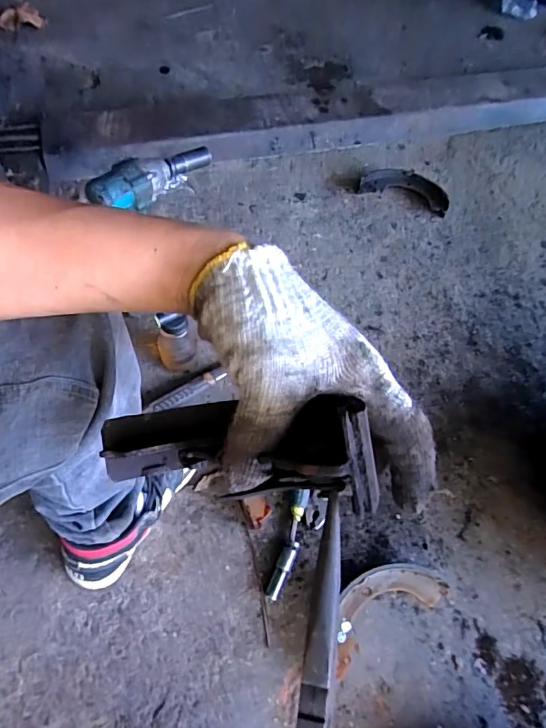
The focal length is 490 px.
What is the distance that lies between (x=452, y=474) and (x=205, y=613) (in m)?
0.419

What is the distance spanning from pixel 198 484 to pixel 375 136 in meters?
0.953

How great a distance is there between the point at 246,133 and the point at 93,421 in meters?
0.972

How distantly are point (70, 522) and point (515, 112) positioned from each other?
137.6cm

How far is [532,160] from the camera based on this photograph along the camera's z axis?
1.177m

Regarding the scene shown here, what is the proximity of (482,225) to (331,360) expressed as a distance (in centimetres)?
97.9

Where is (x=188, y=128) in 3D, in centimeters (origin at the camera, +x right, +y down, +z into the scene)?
(-19.4, -54.1, 111.8)

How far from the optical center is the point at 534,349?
2.897ft

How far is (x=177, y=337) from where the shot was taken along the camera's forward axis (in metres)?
0.760

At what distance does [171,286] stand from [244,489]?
4.25 inches

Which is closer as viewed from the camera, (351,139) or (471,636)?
(471,636)

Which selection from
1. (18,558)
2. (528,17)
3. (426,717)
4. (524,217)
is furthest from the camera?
(528,17)

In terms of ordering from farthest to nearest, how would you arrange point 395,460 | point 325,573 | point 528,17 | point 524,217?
point 528,17 → point 524,217 → point 395,460 → point 325,573

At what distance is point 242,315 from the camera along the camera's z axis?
0.216 metres

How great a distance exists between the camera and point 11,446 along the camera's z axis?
0.326 m

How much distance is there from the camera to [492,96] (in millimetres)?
1251

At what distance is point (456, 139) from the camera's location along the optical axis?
48.22 inches

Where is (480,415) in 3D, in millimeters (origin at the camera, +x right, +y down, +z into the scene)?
(348, 87, 815)

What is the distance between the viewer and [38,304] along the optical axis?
0.257 metres

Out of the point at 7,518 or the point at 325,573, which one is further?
the point at 7,518

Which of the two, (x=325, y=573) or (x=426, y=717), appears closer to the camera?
(x=325, y=573)

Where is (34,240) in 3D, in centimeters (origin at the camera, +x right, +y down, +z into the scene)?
(-11.7, -6.0, 23.8)

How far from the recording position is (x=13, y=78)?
1.261m
